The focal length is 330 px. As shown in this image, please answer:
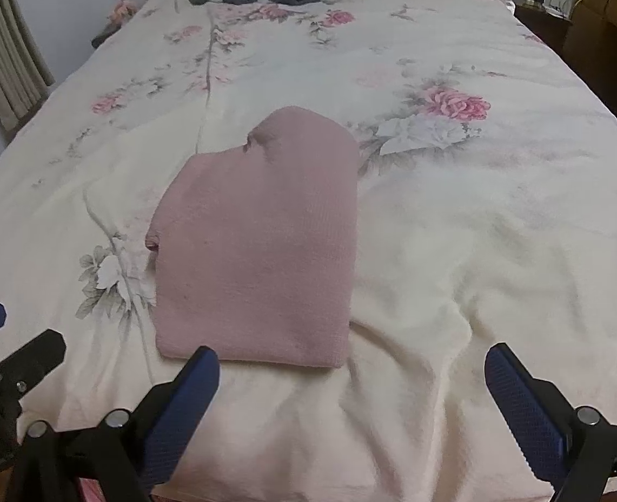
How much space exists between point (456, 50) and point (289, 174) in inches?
23.15

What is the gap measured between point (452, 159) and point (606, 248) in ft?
0.823

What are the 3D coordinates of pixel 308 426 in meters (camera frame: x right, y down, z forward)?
(-0.004, 0.162, 0.277)

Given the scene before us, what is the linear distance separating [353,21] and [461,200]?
700 millimetres

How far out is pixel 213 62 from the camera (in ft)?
2.390

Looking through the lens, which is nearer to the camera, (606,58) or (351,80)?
(351,80)

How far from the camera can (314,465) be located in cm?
25.9

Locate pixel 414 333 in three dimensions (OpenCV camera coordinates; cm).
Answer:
(10.1, 8.0, 30.1)

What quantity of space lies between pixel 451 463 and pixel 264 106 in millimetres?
616

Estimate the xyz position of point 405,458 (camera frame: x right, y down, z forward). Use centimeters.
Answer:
(8.0, 18.4, 24.2)

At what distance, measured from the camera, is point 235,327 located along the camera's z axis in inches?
12.29

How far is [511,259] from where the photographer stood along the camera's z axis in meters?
0.319

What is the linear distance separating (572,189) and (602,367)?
10.09 inches

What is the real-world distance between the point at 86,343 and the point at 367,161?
1.473 feet

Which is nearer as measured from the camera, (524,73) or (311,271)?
(311,271)

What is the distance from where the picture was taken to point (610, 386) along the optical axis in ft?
0.729

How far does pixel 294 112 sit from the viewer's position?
14.79 inches

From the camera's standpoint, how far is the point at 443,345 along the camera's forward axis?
0.291 meters

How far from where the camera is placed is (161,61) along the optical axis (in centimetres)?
79.1

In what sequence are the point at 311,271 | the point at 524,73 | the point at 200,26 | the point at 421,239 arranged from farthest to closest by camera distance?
the point at 200,26, the point at 524,73, the point at 421,239, the point at 311,271

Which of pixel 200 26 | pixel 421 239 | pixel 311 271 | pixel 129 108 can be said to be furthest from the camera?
pixel 200 26

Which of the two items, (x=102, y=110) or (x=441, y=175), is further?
(x=102, y=110)

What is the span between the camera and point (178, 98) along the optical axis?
2.155 feet
